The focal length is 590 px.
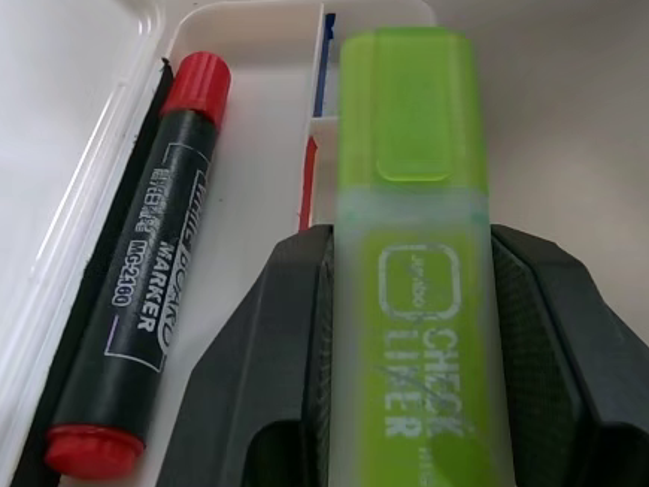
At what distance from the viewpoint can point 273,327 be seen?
7.1 cm

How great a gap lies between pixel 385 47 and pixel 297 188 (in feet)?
0.24

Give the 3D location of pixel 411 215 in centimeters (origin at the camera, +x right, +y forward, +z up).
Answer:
(1.3, 8.9, 0.4)

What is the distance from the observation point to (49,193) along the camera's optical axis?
0.14m

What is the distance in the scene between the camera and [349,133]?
98 mm

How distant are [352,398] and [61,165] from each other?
0.352ft

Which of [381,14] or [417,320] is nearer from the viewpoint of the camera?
[417,320]

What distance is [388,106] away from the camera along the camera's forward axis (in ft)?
0.33

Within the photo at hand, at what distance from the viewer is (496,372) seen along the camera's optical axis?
0.259ft

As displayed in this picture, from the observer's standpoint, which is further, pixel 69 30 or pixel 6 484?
pixel 69 30

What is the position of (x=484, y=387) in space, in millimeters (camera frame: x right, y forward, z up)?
(21, 77, -19)

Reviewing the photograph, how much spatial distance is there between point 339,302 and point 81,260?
0.08m

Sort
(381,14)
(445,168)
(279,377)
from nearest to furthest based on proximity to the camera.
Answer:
(279,377)
(445,168)
(381,14)

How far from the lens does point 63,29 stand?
0.16 meters

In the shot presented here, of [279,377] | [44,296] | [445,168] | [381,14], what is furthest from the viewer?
[381,14]

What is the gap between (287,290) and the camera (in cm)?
7.8

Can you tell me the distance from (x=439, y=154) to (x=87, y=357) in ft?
0.27

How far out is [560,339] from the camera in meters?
0.07

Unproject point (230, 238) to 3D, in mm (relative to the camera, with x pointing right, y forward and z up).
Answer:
(-26, 167, 2)

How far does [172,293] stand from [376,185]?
65 mm

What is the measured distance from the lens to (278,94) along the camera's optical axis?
0.644ft

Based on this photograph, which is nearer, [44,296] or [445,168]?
[445,168]

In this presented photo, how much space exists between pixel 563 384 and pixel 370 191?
4.2 centimetres
